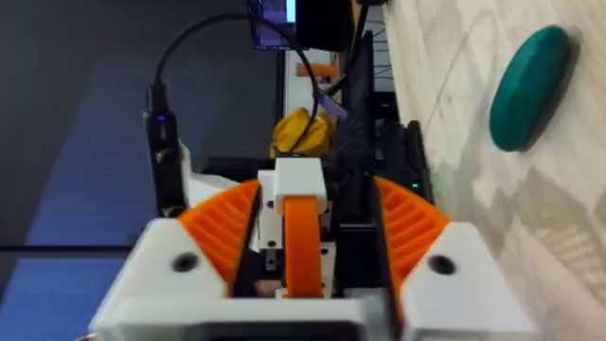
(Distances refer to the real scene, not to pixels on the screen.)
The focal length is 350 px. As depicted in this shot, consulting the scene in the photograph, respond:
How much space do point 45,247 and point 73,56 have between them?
1.220 meters

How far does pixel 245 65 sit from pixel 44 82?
125.8 centimetres

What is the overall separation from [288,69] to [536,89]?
213.9cm

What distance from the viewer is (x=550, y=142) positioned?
0.237 m

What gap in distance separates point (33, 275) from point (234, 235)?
227.7 cm

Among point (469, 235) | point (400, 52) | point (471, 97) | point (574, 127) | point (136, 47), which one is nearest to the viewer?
point (469, 235)

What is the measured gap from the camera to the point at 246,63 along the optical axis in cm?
237.5

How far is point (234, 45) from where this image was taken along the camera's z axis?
241.4 centimetres

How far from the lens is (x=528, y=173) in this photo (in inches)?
10.17

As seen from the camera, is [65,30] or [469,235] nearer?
[469,235]

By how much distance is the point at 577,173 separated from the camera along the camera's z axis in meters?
0.215

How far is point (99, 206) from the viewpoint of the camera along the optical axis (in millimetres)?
1965

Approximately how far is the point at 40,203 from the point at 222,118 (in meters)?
1.129

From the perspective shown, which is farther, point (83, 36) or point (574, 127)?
point (83, 36)

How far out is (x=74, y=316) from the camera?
1764 millimetres

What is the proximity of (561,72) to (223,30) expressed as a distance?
2.513 metres

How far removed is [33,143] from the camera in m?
2.055

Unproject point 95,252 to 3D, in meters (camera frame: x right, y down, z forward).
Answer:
(-1.157, 0.474, 1.887)

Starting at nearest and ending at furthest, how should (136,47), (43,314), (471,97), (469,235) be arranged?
1. (469,235)
2. (471,97)
3. (43,314)
4. (136,47)

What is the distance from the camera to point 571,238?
0.717ft

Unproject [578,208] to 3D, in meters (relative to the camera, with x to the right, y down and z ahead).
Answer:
(0.168, 0.027, 0.214)

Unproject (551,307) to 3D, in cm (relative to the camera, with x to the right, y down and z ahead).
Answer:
(16.6, 9.7, 23.5)

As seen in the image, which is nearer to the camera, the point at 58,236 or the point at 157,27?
the point at 58,236
